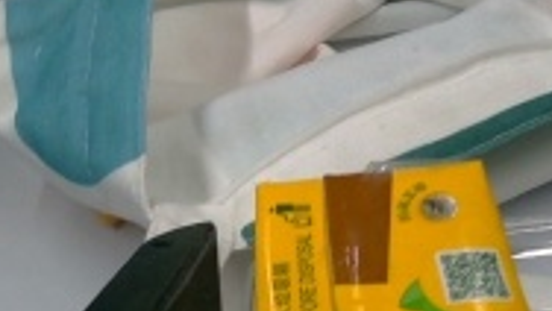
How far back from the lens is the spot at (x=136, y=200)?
Approx. 18.0 centimetres.

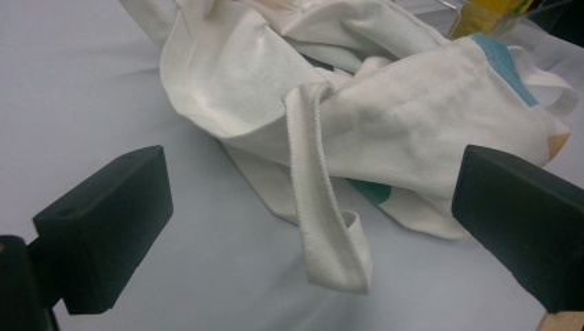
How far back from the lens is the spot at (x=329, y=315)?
Approx. 15.3 centimetres.

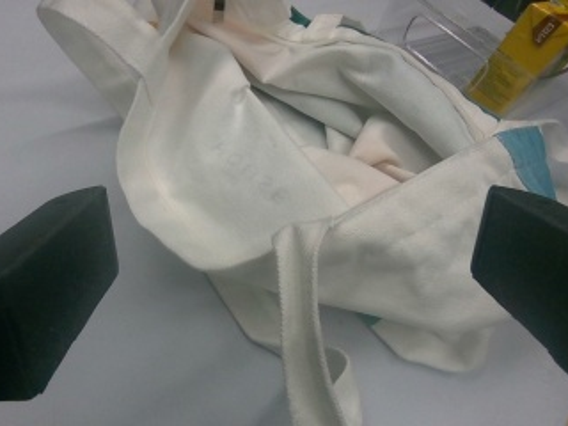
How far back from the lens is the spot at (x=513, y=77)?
Approx. 32.1 centimetres.

